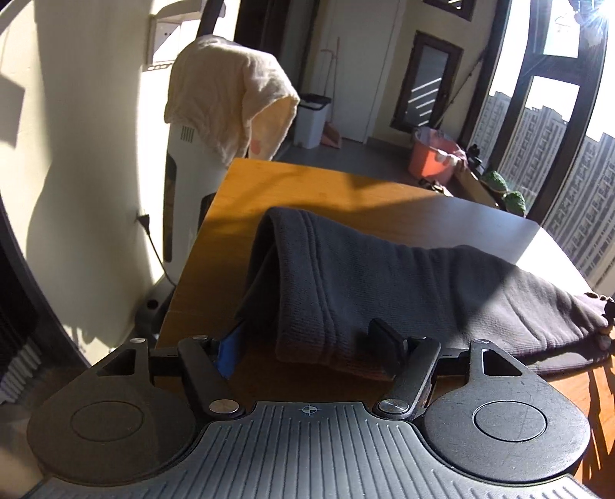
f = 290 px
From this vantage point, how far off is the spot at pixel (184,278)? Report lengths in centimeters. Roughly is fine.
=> 19 cm
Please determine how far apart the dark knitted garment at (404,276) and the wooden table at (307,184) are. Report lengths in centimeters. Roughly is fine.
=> 20 cm
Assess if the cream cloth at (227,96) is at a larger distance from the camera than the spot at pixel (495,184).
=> Nope
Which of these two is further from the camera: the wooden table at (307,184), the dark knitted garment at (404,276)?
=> The wooden table
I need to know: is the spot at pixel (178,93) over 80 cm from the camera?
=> Nope
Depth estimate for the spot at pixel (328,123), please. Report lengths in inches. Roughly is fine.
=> 86 in
